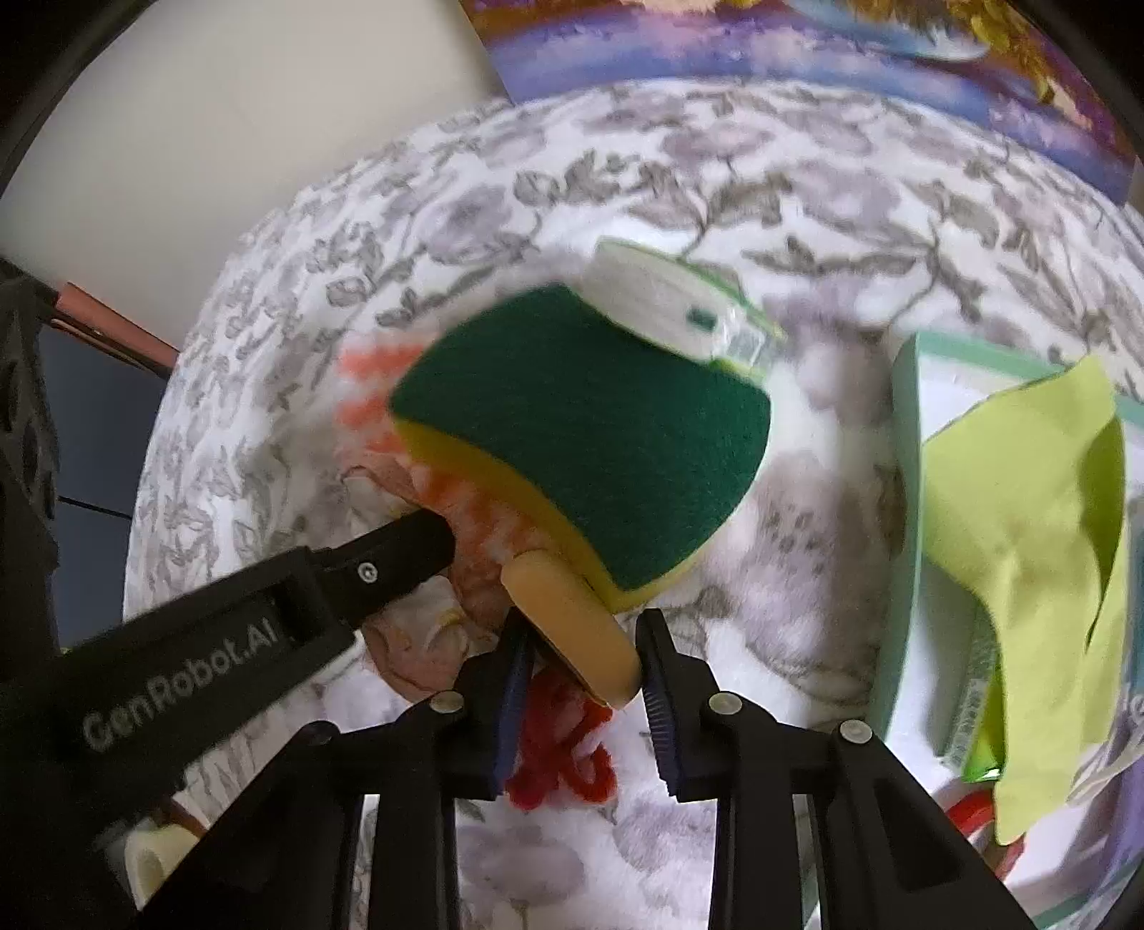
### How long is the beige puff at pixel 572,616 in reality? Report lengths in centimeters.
Approx. 4cm.

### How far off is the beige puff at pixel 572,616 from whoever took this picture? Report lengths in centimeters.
Approx. 10cm.

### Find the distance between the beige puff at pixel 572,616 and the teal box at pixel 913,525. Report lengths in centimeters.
Approx. 10cm.

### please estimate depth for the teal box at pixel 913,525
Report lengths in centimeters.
Approx. 10cm.

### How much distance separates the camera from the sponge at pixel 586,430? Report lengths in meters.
Approx. 0.11m.

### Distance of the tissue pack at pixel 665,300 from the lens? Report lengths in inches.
Approx. 4in.

